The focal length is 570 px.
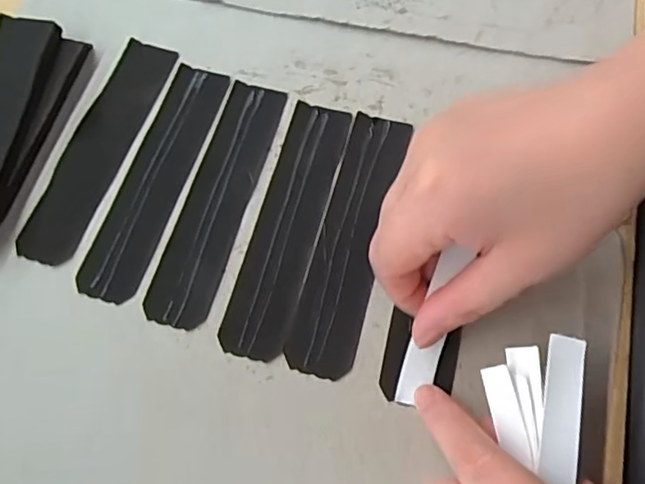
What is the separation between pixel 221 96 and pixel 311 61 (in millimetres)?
55

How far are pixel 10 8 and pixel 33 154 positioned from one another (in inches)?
4.59

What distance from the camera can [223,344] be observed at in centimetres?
26.3

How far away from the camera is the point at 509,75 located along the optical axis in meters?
0.31

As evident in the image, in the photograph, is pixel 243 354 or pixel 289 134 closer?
pixel 243 354

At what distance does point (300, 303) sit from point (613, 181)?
0.467 ft

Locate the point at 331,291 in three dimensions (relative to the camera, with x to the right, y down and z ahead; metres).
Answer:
(0.004, 0.024, 0.269)

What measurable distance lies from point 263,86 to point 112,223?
11.2cm

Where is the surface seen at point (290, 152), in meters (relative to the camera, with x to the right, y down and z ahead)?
(-0.017, -0.047, 0.302)

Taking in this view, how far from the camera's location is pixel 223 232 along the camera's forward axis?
28.5 centimetres

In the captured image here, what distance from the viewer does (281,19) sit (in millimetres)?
336

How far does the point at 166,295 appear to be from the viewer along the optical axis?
0.27m

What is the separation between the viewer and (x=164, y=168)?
0.30m

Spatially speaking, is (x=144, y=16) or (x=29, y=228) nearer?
(x=29, y=228)

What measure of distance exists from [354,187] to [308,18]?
4.55 inches

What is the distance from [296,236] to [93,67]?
16.2 centimetres

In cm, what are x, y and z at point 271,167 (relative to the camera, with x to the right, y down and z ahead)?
(-2.7, -3.9, 29.8)

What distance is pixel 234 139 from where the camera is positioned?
0.31m

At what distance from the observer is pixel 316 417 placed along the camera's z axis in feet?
0.82

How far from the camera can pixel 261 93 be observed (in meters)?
0.32

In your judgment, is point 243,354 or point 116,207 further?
point 116,207

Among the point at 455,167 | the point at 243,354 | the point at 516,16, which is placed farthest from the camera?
the point at 516,16

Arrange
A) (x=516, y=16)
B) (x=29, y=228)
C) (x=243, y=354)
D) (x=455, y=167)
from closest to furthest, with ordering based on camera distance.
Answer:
(x=455, y=167), (x=243, y=354), (x=29, y=228), (x=516, y=16)
